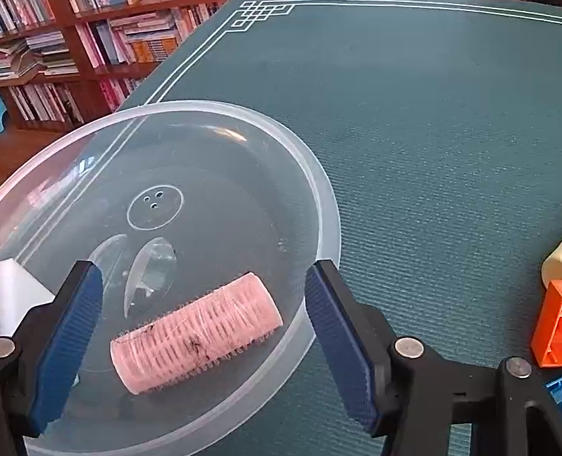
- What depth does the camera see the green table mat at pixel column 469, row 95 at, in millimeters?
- 258 mm.
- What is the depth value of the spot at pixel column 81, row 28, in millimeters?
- 1265 mm.
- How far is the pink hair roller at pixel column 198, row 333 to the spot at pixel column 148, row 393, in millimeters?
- 41 mm.
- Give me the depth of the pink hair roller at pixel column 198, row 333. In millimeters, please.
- 154 mm.
